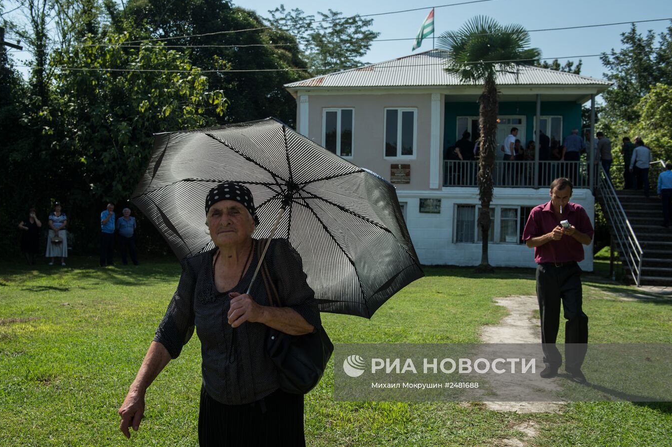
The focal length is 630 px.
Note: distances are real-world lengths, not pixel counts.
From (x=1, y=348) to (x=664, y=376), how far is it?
760cm

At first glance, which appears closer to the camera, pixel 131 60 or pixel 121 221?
pixel 121 221

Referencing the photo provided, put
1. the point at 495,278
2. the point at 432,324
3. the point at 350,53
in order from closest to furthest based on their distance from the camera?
the point at 432,324 < the point at 495,278 < the point at 350,53

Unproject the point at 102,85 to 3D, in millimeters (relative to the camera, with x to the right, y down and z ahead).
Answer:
(-9125, -5376, 24456)

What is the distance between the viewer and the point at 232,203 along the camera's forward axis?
300 centimetres

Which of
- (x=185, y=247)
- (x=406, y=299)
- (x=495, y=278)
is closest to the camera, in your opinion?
(x=185, y=247)

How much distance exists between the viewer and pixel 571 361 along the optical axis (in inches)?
255

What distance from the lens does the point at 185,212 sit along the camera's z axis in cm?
361

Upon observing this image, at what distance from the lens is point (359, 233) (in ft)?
11.2

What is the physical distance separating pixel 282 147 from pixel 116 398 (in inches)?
137

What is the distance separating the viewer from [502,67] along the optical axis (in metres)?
21.8

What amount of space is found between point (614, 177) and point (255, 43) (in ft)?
70.1

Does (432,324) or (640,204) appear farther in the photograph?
(640,204)

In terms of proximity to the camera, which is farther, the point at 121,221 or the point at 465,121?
the point at 465,121

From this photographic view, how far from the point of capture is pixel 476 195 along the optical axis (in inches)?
937

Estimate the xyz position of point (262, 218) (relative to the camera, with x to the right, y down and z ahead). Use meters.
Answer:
(-0.41, -0.03, 3.51)

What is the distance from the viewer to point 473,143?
25.1 meters

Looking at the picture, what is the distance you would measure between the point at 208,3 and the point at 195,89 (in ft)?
47.5

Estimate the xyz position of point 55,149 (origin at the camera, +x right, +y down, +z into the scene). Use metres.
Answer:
(-10.82, -2.85, 24.16)

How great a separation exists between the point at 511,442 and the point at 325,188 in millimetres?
2692

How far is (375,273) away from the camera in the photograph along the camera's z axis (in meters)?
3.35

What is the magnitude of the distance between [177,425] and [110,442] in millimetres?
542

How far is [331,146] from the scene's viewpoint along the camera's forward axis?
25.4 meters
